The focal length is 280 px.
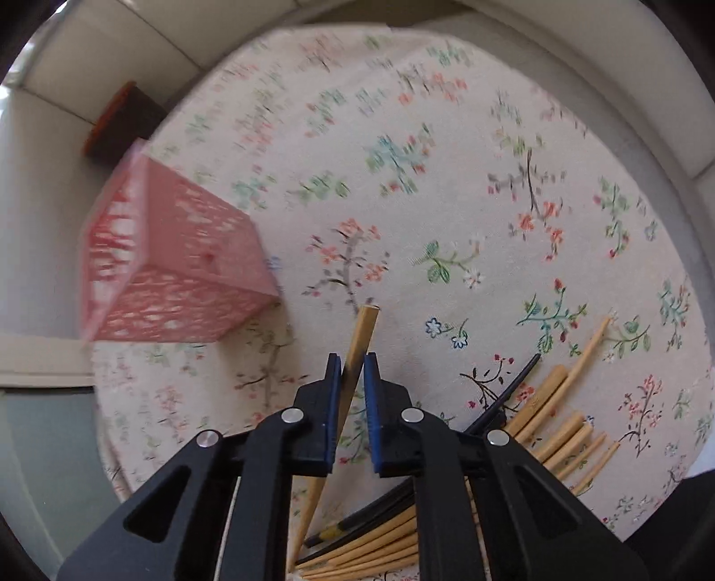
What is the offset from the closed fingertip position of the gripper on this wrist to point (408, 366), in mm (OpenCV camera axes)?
(28, 0, 7)

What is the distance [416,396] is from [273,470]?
9.3 cm

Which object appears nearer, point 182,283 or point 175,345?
point 182,283

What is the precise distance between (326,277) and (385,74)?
0.17 meters

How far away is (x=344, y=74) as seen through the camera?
178 mm

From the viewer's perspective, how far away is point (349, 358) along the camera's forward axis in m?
0.12

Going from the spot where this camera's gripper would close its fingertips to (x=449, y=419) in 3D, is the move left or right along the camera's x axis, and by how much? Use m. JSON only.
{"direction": "right", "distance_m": 0.049}

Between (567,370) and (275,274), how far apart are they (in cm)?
18.1

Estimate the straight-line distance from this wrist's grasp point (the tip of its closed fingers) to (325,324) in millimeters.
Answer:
36

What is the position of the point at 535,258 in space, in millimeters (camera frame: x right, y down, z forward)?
(97, -20, 122)

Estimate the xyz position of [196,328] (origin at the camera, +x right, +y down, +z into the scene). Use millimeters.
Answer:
(-89, 19, 138)

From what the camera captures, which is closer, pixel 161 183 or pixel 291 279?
pixel 161 183

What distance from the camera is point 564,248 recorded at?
0.12m

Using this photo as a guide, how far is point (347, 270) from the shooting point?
0.504 feet

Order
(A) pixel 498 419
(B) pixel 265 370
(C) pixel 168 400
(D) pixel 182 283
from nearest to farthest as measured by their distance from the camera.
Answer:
(D) pixel 182 283 < (A) pixel 498 419 < (B) pixel 265 370 < (C) pixel 168 400

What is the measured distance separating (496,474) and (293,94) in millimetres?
277

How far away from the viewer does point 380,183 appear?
0.507ft

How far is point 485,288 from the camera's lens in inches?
5.10

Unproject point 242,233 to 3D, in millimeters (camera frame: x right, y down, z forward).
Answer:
(-68, -39, 159)

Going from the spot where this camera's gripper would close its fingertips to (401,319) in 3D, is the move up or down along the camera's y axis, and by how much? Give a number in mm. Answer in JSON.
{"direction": "up", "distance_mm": 24}

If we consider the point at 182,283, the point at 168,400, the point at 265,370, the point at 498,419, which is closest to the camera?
the point at 182,283

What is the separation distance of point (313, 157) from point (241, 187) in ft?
0.21

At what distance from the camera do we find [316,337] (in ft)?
0.51

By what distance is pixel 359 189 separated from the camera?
0.518 ft

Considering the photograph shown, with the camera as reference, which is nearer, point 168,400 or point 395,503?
point 395,503

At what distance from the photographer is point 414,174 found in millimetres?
149

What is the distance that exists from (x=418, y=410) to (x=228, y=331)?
0.13 metres
